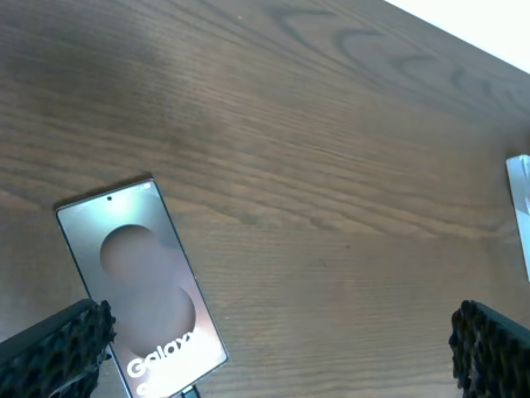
According to the wrist camera, the phone sits relative to the claw's center line at 16.2cm down.
The phone lies ahead of the gripper tips, along the gripper axis, by 13.4cm.
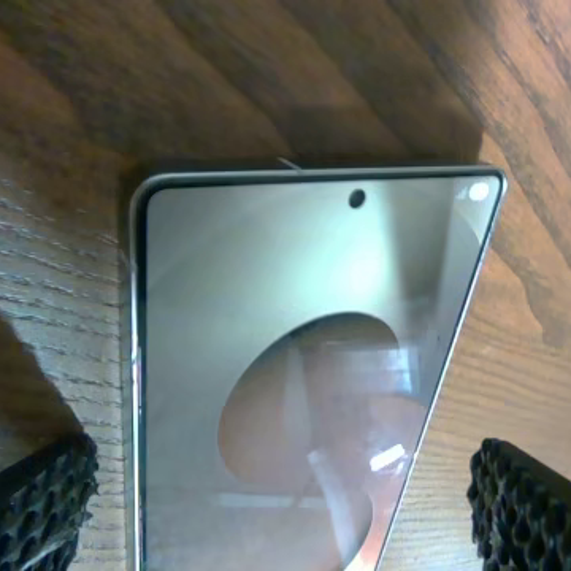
According to the wrist camera, the phone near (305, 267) sits relative to the claw's center line at 3.5cm up.
The phone lies ahead of the gripper tips, along the gripper axis, by 1.4cm.
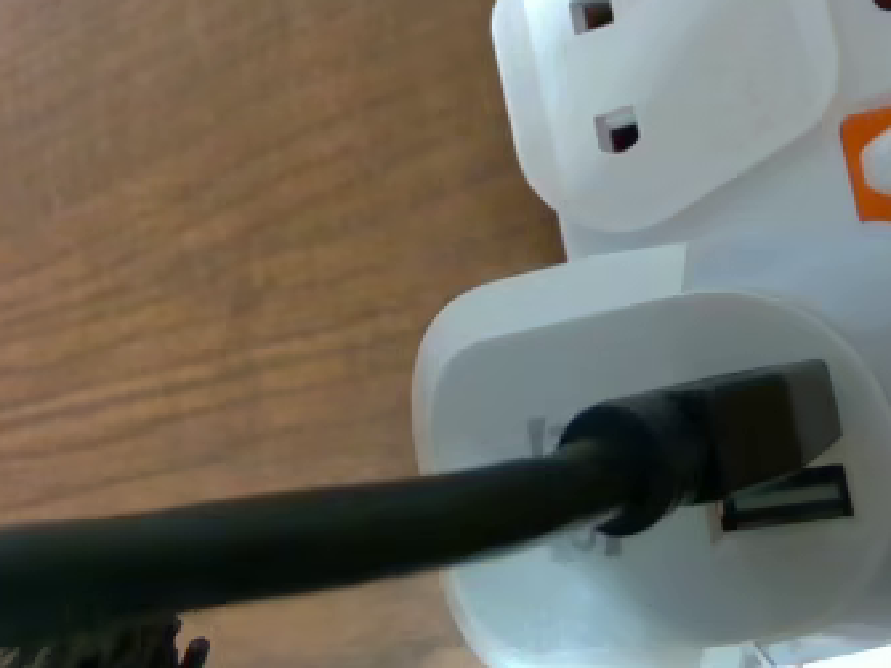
According to the wrist camera, the white adapter near (706, 597) sits relative to the claw's center line at 0.8cm up.
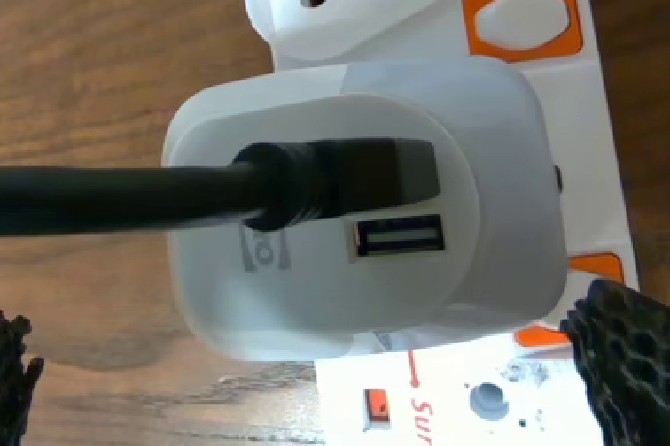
According to the wrist camera, the adapter near (438, 269) sits relative to the claw's center line at 2.0cm up.
